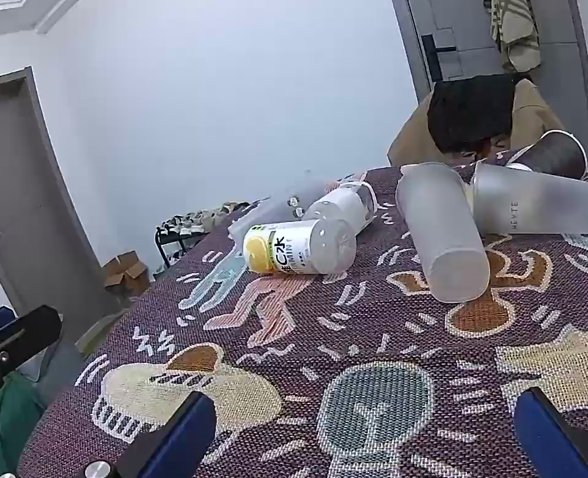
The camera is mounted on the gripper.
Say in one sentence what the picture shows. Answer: Bottles and cups are lying on a patterned cloth in a room, with gripper parts visible at the edges of the view.
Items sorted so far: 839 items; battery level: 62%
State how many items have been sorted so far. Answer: So far, 839 items have been sorted.
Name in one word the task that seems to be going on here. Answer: Tidying
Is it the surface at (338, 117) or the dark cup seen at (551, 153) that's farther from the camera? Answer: surface at (338, 117)
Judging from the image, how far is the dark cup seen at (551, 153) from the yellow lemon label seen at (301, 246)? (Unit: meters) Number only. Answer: 0.36
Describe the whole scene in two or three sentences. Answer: Several empty-looking bottles and cups lie on their sides on a dark patterned cloth with colourful cartoon-like figures. Behind them are a plain pale wall, grey doors, a cardboard box and a low rack that seems to hold shoes. Dark clothing hangs over a tan seat back near the door on the right.
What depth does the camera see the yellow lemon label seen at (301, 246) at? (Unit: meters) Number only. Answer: 0.42
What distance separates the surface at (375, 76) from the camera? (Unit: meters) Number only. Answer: 1.71
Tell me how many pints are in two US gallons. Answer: 16 US pints
